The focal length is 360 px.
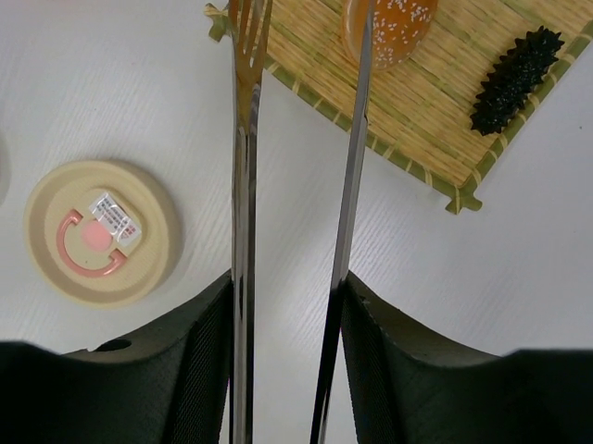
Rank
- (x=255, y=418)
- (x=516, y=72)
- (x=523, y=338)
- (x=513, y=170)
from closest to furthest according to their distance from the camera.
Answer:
(x=516, y=72) < (x=513, y=170) < (x=523, y=338) < (x=255, y=418)

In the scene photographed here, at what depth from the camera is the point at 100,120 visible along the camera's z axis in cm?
27.3

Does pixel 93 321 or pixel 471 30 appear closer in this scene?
pixel 471 30

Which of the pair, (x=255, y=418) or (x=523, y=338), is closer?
(x=523, y=338)

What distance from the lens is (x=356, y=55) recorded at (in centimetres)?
23.7

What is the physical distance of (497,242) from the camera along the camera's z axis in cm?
27.3

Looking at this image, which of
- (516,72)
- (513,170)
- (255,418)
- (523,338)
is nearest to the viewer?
(516,72)

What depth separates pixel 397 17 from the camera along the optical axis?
0.678ft

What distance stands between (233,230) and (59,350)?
0.188 m

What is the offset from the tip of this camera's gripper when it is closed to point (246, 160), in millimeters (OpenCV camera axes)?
(-33, -68, 122)

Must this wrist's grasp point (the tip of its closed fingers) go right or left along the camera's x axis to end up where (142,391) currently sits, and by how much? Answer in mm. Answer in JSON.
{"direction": "left", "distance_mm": 18}

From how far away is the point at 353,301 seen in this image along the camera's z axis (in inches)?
4.23

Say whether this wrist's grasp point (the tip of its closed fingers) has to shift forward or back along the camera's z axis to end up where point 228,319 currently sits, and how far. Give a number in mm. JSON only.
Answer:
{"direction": "back", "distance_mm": 37}

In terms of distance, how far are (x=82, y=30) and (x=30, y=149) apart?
3.91 inches

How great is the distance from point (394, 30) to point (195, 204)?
0.181 m

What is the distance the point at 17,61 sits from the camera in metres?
0.270

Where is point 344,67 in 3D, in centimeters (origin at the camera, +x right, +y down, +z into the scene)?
(3.3, -11.0, 25.1)

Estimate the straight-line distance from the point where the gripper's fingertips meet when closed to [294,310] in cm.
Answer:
14.9

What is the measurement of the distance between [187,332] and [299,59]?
0.219 meters

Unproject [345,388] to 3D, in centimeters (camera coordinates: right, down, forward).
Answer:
(4.0, 13.5, 30.0)

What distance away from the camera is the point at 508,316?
282mm

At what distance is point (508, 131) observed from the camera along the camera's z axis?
0.810ft

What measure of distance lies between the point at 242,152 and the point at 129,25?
0.122m

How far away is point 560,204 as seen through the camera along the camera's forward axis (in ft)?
0.871

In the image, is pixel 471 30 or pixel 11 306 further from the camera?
pixel 11 306

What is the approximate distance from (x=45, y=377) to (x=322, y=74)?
0.823 ft

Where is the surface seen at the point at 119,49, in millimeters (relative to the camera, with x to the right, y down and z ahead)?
(-130, -129, 264)
